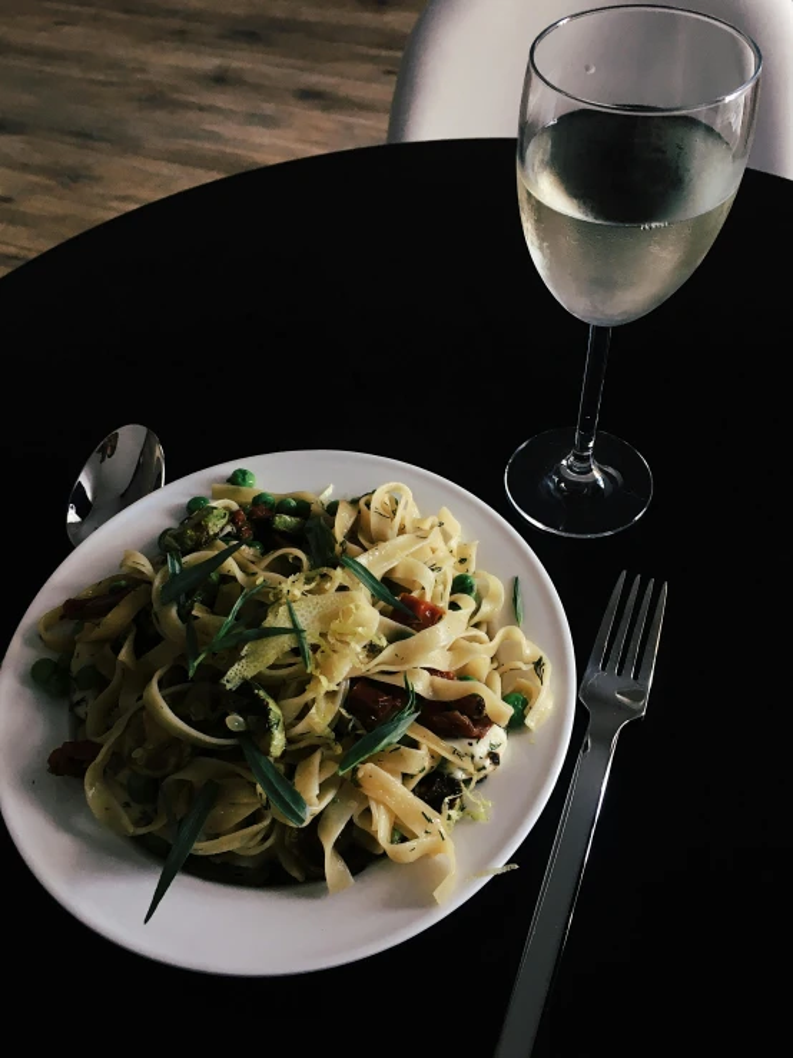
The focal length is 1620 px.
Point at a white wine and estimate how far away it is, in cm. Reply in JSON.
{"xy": [621, 208], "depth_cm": 55.2}
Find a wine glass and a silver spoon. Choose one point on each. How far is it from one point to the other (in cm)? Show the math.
Wine glass: at (621, 215), depth ~ 55.1 cm
Silver spoon: at (115, 478), depth ~ 63.3 cm
Difference across the image ~ 20.6 cm
Depth difference = 63.3 - 55.1 = 8.2 cm
Straight-line distance = sqrt(difference across the image**2 + depth difference**2) = sqrt(20.6**2 + 8.2**2) = 22.2 cm
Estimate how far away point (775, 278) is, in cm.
72.3
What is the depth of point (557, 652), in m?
0.545
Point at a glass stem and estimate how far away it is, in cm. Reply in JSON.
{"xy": [590, 401], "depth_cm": 63.2}
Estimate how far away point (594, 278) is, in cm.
57.4
